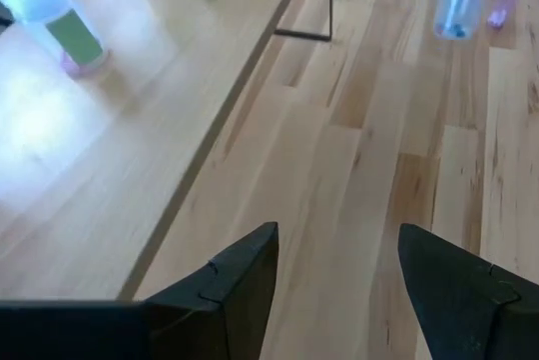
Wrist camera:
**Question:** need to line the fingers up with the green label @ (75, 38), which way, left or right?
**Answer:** left

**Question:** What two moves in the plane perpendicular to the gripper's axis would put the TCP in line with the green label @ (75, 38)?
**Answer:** left by 159mm, up by 72mm

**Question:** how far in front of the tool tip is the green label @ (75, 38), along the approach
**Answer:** 118mm

